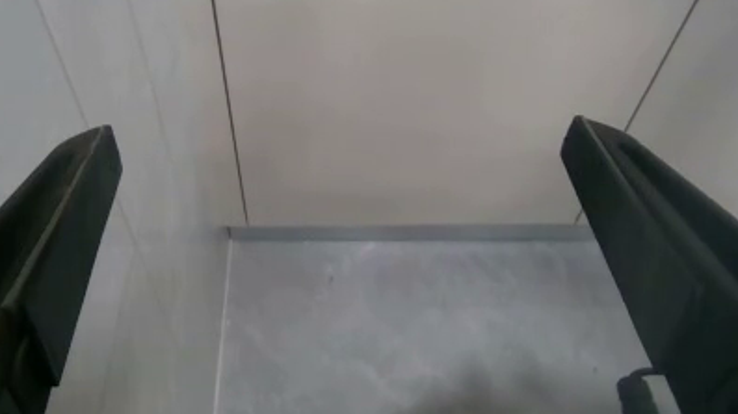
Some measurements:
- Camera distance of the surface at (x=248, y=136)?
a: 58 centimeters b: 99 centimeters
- a
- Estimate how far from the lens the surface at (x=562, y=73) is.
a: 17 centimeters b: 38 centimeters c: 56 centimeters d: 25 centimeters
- c
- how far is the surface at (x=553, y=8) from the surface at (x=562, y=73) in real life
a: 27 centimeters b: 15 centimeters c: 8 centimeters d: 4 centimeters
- c
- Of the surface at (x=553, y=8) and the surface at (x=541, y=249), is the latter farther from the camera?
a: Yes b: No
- a
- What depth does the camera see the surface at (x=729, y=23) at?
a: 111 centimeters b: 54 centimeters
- b
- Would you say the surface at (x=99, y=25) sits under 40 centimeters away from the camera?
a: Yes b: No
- a
